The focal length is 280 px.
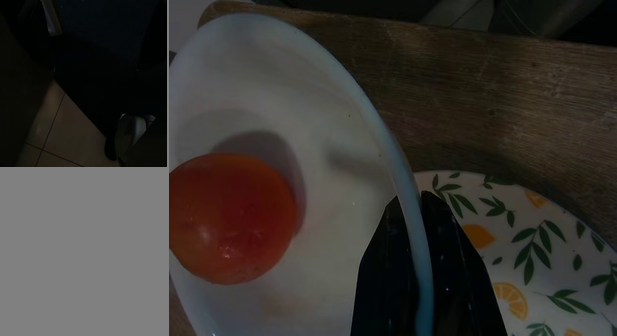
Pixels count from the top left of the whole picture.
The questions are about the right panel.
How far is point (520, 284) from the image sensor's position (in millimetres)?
154

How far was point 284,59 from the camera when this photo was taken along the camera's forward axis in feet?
0.328

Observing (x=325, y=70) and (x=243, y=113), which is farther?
(x=243, y=113)

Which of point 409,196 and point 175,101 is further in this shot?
point 175,101

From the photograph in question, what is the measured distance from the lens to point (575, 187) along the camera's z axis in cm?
16.1

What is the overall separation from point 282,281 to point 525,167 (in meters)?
0.157

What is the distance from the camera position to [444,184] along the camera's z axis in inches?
6.85

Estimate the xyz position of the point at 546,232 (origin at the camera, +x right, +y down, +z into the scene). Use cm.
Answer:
(8.4, 3.5, 15.1)

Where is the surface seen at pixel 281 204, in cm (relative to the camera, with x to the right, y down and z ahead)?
(-5.5, 1.7, 13.5)

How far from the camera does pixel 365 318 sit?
0.063 metres

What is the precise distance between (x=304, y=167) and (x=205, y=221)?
50mm

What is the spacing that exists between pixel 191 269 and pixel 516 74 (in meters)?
0.200

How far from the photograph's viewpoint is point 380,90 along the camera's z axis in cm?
20.3

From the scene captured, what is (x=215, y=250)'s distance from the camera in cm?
11.4

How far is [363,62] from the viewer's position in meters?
0.207

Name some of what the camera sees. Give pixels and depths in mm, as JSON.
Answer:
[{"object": "tomato", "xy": [229, 217], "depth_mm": 116}]

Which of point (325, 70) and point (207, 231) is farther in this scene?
point (207, 231)

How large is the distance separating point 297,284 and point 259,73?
0.109 meters
